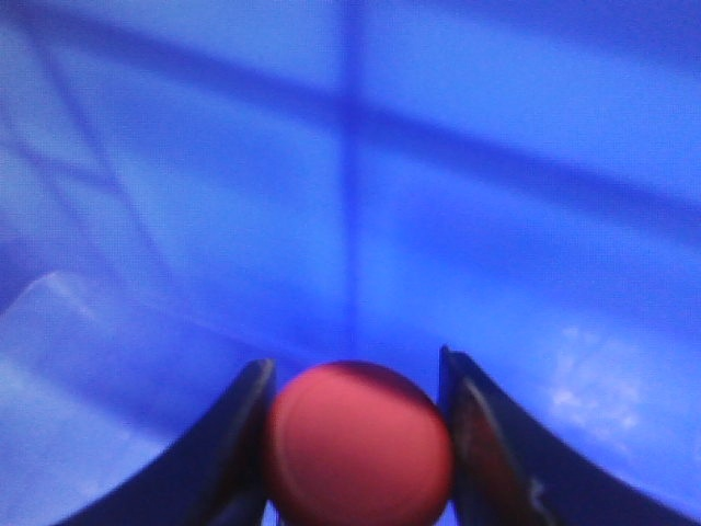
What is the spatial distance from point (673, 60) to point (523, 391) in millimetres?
97

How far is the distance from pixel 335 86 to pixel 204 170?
0.046m

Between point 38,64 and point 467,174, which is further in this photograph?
point 38,64

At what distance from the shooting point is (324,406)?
0.328 ft

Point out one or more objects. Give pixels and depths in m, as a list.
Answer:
- red button (356,445): 0.096 m
- crate (352,164): 0.098 m

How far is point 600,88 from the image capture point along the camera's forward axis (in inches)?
2.74

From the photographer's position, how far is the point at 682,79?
0.212 feet

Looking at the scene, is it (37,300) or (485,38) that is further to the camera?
(37,300)

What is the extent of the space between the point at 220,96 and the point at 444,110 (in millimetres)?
42

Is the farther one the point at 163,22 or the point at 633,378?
the point at 633,378

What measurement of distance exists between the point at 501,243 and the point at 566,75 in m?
0.035

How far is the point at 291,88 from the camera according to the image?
0.298 feet

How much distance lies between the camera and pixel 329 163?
0.331ft

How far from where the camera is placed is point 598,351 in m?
0.112

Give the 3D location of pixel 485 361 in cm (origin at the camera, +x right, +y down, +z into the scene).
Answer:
(3.5, 2.7, 13.5)

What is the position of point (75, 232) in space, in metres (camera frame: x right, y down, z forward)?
(-0.090, -0.006, 0.179)

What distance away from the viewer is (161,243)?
160mm

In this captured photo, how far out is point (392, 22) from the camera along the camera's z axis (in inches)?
2.91
